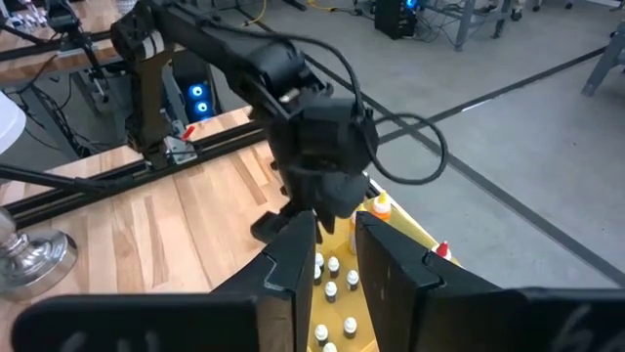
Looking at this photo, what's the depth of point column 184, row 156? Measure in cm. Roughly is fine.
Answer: About 77 centimeters.
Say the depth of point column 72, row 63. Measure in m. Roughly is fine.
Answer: I'd say 1.36 meters.
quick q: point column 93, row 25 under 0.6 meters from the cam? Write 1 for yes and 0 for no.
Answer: 0
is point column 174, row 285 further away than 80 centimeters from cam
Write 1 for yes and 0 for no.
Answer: 0
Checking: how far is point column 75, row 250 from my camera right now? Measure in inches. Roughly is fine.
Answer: Somewhere near 24 inches.
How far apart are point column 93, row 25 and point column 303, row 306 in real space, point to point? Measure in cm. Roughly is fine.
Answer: 187 centimeters or so.
